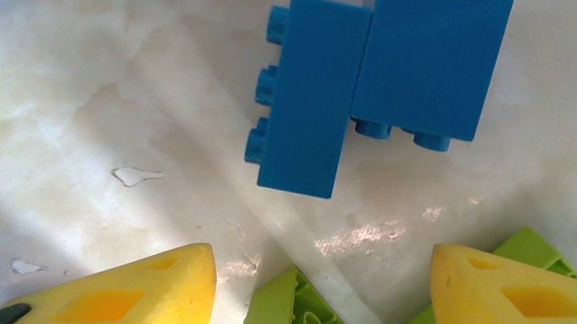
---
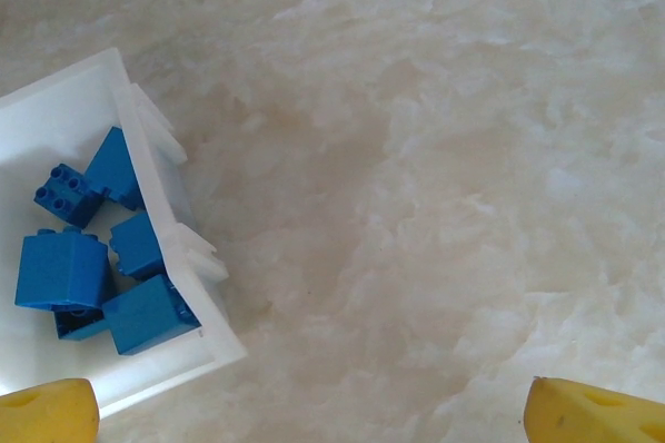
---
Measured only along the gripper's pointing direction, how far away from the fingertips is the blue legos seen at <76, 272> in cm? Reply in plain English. 13.4 cm forward.
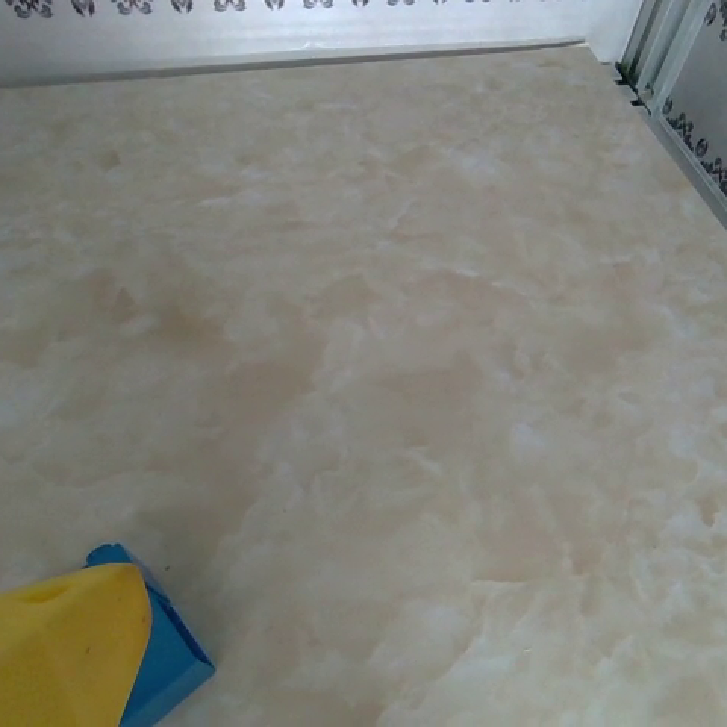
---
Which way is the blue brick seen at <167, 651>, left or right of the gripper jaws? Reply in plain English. Left.
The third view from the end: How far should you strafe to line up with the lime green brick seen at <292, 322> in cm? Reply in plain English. Just about 0.9 cm left.
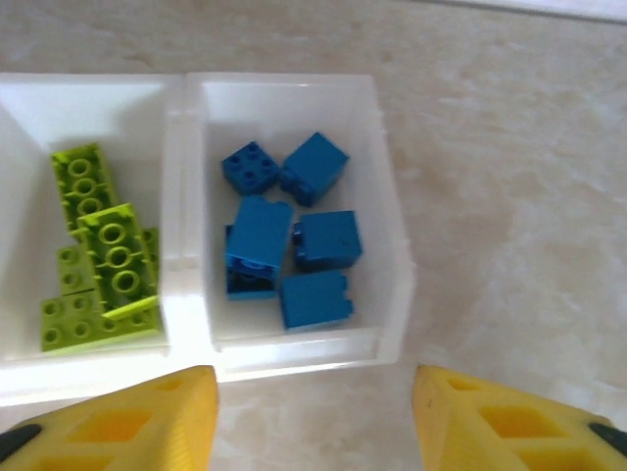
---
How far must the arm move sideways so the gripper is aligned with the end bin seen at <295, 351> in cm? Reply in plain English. Roughly 1.1 cm left.
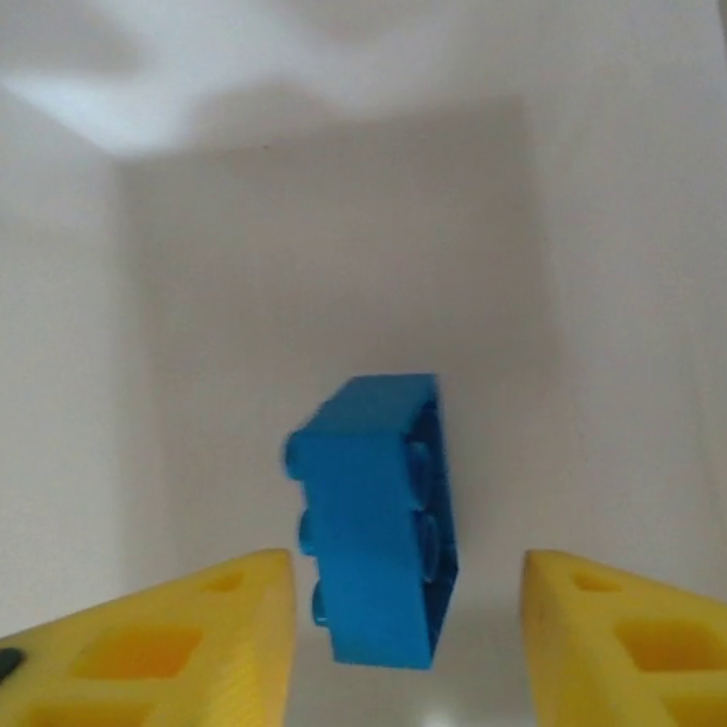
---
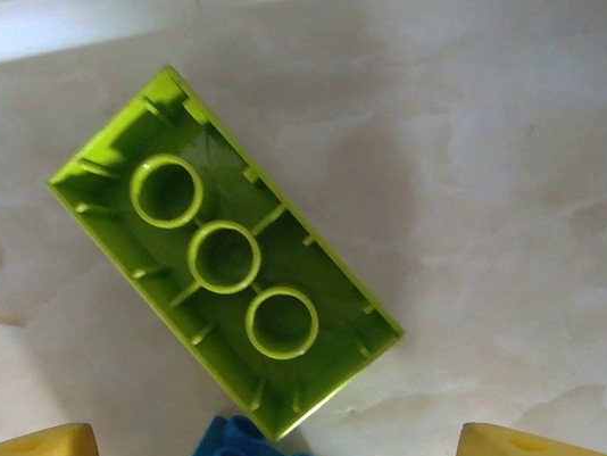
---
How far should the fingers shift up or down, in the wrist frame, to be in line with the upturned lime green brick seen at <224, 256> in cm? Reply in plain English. Looks like 3.5 cm up.
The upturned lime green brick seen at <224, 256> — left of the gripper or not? yes
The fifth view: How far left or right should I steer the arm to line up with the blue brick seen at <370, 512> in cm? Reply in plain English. 0.6 cm left.
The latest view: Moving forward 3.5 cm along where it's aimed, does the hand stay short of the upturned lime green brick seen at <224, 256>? no
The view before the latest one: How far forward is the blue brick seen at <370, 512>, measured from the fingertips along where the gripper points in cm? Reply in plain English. Roughly 2.0 cm.
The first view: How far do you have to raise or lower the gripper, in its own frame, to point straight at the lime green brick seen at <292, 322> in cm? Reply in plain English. 3.6 cm down in the tool frame.
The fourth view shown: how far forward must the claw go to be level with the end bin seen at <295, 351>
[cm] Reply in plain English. Around 10.3 cm forward.
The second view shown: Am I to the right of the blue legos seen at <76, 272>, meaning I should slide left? yes
